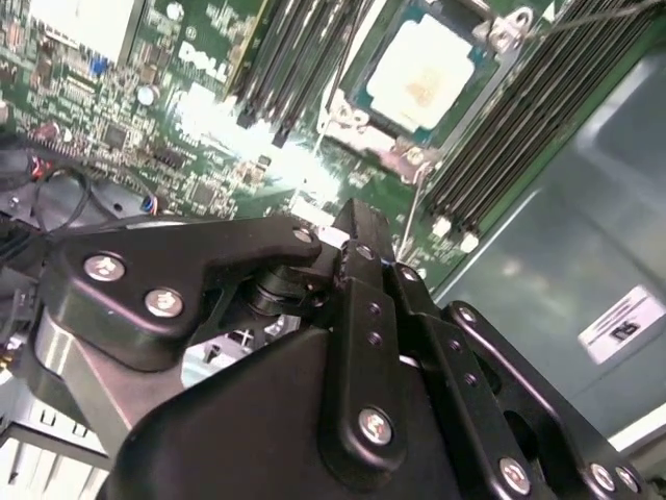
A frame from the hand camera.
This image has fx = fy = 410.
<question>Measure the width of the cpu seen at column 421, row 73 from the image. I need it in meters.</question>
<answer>0.043 m</answer>
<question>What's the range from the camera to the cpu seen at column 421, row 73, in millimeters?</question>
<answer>206 mm</answer>
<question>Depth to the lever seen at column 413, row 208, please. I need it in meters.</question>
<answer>0.252 m</answer>
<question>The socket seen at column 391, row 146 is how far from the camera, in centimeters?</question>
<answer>22.7 cm</answer>
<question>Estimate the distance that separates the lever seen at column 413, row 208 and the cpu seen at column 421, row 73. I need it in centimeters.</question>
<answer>7.9 cm</answer>
